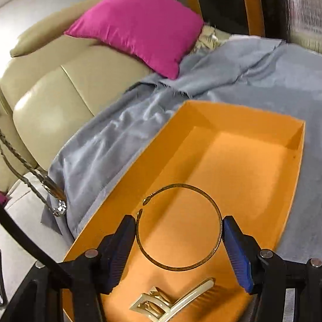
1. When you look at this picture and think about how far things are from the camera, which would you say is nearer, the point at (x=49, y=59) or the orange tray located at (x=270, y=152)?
the orange tray located at (x=270, y=152)
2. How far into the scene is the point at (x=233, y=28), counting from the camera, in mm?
673 mm
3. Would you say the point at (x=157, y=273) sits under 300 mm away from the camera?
yes
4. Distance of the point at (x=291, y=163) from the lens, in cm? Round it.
22 cm
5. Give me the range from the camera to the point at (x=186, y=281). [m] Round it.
0.17 m
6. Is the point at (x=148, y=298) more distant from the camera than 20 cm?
no
